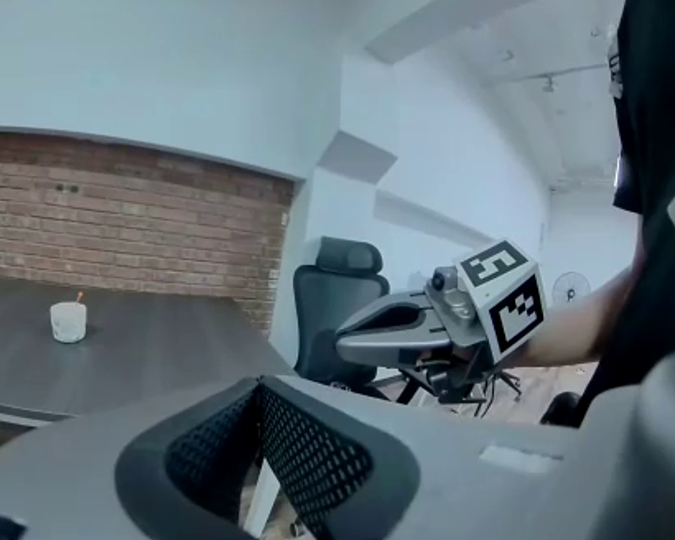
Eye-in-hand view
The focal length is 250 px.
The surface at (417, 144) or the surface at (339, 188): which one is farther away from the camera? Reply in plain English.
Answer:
Of the surface at (417, 144) and the surface at (339, 188), the more remote from the camera is the surface at (417, 144).
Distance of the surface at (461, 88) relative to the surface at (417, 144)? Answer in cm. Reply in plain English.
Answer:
The real-world distance between the surface at (417, 144) and the surface at (461, 88) is approximately 103.4 centimetres.
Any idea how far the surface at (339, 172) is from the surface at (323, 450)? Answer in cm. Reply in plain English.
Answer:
Between the surface at (339, 172) and the surface at (323, 450), the distance is 122.5 centimetres.
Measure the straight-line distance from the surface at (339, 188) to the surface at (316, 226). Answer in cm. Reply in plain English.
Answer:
In the real scene, the surface at (339, 188) and the surface at (316, 226) are separated by 22.8 centimetres, point to point.
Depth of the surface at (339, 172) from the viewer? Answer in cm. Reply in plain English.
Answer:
The image puts the surface at (339, 172) at a depth of 117.4 centimetres.
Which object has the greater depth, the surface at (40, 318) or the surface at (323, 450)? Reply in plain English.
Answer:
Between the surface at (40, 318) and the surface at (323, 450), the more distant from the lens is the surface at (40, 318).
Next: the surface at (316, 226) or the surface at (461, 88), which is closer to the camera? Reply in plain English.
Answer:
Of the surface at (316, 226) and the surface at (461, 88), nearest the camera position is the surface at (316, 226).
